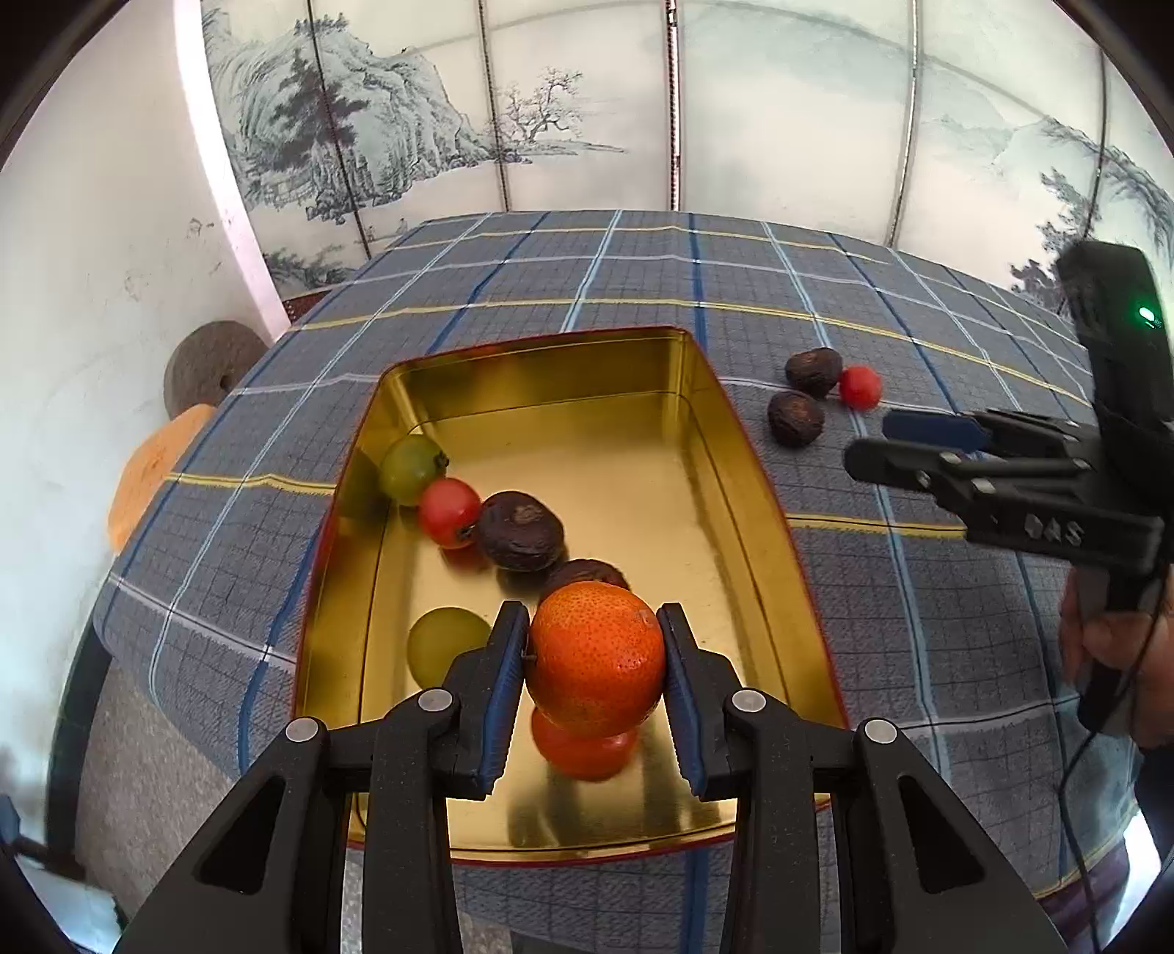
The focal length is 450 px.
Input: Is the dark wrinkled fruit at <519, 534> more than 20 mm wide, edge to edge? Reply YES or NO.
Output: YES
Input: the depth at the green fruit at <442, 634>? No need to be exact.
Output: The camera is 15 cm from the green fruit at <442, 634>.
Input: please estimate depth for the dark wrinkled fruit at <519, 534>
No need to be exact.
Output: The camera is 18 cm from the dark wrinkled fruit at <519, 534>.
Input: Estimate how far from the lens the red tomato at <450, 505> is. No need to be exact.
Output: I'd say 19 cm.
